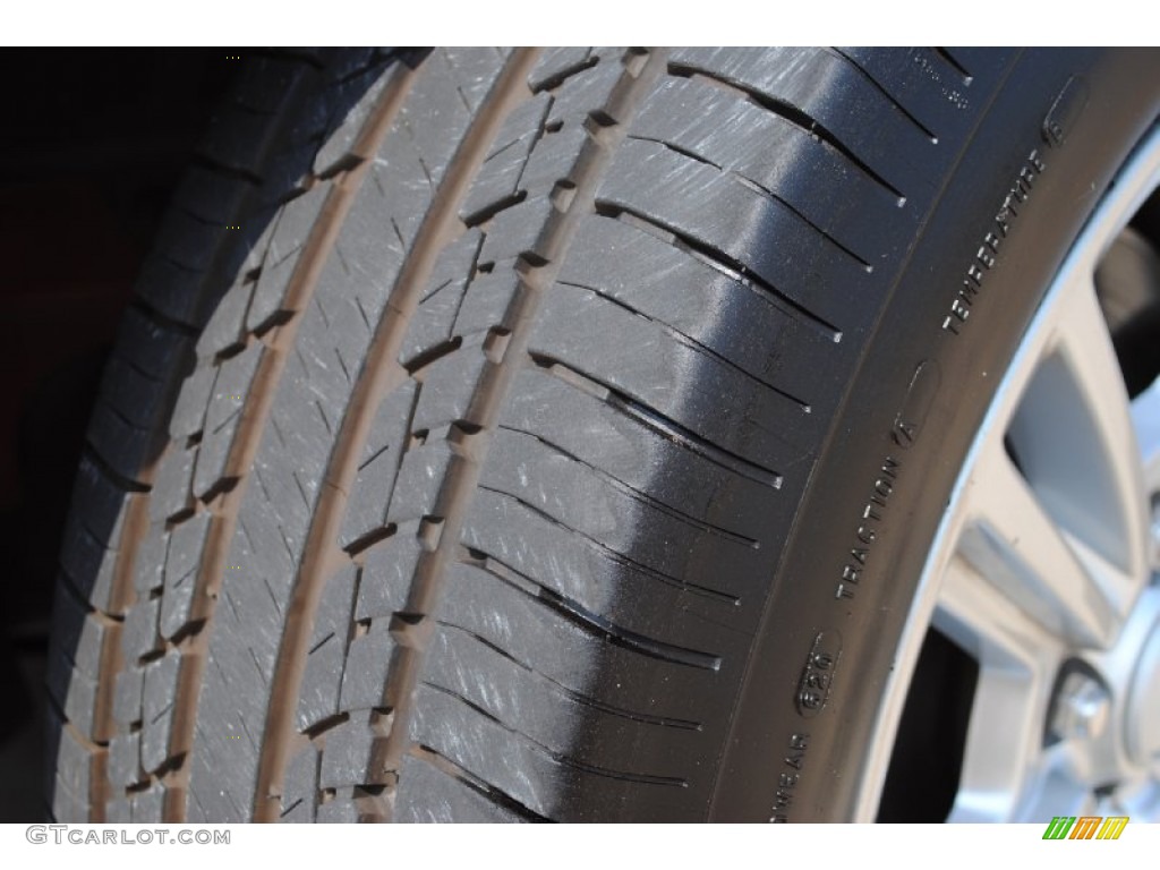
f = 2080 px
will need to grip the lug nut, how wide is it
It measures about 2.3 centimetres.
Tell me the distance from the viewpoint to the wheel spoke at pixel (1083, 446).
68.5 centimetres from the camera.
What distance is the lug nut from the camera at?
The lug nut sits about 71.3 centimetres away.
